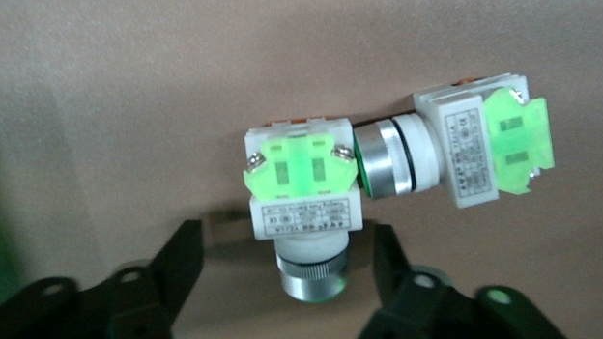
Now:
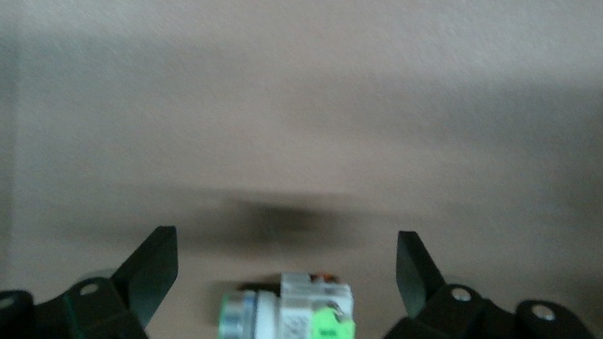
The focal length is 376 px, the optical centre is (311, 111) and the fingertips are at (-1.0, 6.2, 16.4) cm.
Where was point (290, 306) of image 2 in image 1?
[447, 102]
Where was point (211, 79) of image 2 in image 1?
out of view
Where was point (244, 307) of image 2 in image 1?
[387, 133]
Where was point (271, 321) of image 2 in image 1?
[427, 137]
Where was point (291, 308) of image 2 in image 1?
[451, 103]
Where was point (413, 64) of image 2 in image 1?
out of view
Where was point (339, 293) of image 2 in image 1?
[503, 79]
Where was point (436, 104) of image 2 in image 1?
out of view
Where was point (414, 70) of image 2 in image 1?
out of view
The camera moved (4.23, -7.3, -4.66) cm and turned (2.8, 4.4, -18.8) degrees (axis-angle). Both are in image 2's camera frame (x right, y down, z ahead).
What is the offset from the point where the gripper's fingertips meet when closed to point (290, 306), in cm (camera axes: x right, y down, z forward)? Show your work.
Same point in image 1: (447, 102)
Lens distortion: small
Corrected for the turn = (447, 102) rotated by (-2.8, -4.4, 18.8) degrees = (409, 159)
Disparity in y = 159 − 306 = -147 px
Pixels from centre = 159 − 111 = 48 px
Depth = (focal length × move down − pixels from centre × move ahead) / disparity = (376 × (-7.3) − 48 × (-4.66)) / (-147) = (-2744.8 − (-223.68)) / (-147) = -2521.12 / (-147) = 17.2 cm
Right of the camera = (x − centre x) × depth / focal length = (290 − 311) × 17.2 / 376 = -1.0 cm
Down from the camera = (y − centre y) × depth / focal length = (306 − 111) × 17.2 / 376 = 8.9 cm
Offset = (right, down, depth) − fingertips = (-1.0, 8.9, 17.2) − (-1.0, 6.2, 16.4) = (0.0, 2.7, 0.8) cm
If I closed now, would that point be between the fingertips? no
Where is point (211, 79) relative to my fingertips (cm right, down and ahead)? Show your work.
Same point in image 1: out of view, so can't triangulate
Estimated depth ≈ 17.7 cm
Right of the camera = (x − centre x) × depth / focal length = (211 − 311) × 17.7 / 376 = -4.7 cm
Down from the camera = (y − centre y) × depth / focal length = (79 − 111) × 17.7 / 376 = -1.5 cm
Offset = (right, down, depth) − fingertips = (-4.7, -1.5, 17.7) − (-1.0, 6.2, 16.4) = (-3.7, -7.7, 1.3) cm
If I closed now, would that point be between the fingertips? no
